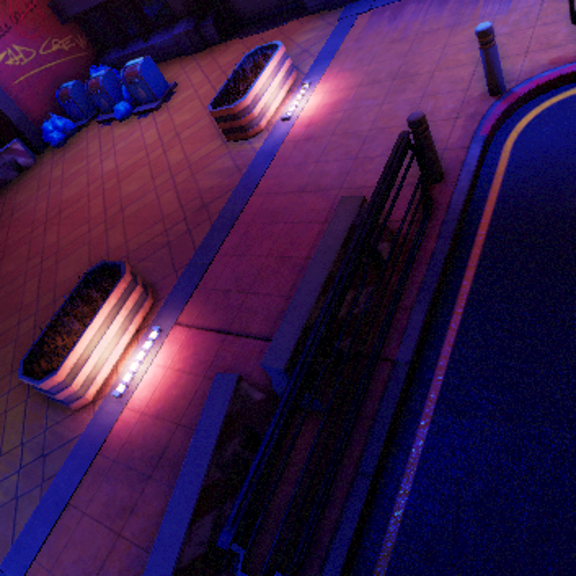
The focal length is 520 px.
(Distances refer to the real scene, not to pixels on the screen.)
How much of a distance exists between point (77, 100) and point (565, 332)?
49.0 feet

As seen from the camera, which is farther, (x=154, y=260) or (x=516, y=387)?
(x=154, y=260)

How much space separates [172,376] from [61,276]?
464 centimetres

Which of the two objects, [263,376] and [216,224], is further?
[216,224]

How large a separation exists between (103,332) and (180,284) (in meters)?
1.48

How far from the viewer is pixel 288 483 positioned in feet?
18.0

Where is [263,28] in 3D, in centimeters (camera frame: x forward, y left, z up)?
(1403, 74, 711)

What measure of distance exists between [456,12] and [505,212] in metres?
5.38

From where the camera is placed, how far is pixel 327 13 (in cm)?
1277

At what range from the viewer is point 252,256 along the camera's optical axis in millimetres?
8076

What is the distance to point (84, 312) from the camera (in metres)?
7.60

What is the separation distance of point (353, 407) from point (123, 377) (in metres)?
3.64

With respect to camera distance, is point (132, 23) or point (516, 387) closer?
point (516, 387)

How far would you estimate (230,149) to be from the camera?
10564 mm

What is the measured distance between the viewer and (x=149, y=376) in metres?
7.36

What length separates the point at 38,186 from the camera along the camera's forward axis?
46.7 feet

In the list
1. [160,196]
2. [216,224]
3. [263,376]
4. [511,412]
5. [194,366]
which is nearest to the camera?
[511,412]

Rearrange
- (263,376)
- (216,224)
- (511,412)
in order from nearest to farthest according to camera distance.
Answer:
(511,412), (263,376), (216,224)

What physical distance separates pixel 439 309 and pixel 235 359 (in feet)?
8.51

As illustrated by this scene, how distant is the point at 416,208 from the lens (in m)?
6.72

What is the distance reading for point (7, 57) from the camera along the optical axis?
49.1 feet

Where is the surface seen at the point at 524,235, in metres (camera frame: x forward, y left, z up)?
(6.50, -2.72, 0.63)

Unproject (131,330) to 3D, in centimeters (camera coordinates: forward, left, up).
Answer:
(793, 248, -65)
